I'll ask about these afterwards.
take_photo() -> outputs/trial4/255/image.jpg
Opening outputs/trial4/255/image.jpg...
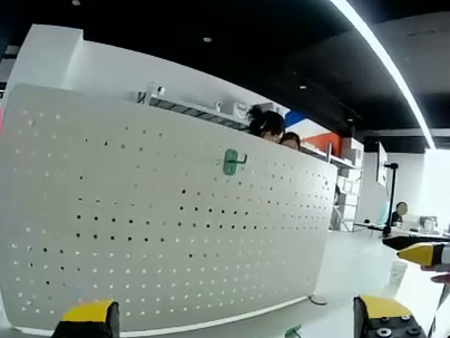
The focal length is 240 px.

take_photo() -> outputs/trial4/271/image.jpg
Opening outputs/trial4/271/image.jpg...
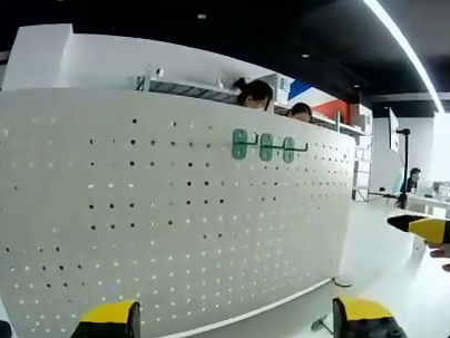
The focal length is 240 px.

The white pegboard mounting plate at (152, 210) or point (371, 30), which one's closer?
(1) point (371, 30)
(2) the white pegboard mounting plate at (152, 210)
(2)

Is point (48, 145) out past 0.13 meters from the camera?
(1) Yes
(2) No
(1)

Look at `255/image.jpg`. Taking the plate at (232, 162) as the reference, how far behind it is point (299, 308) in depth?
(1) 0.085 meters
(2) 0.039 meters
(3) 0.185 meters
(1)

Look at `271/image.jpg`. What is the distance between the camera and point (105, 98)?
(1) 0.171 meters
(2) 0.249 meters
(2)

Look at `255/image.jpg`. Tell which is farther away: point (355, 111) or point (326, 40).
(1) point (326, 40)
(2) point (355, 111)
(2)

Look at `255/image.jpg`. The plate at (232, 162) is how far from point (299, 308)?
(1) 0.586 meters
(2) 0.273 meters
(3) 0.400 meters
(3)

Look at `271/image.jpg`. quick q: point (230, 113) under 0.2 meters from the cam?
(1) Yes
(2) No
(2)

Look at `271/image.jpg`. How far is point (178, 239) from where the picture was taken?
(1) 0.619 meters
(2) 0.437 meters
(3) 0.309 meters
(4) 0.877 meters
(3)

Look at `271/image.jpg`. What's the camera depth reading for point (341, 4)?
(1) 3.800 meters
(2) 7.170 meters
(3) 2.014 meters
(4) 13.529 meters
(3)

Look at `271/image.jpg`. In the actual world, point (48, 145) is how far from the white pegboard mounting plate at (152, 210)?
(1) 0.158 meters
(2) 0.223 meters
(1)

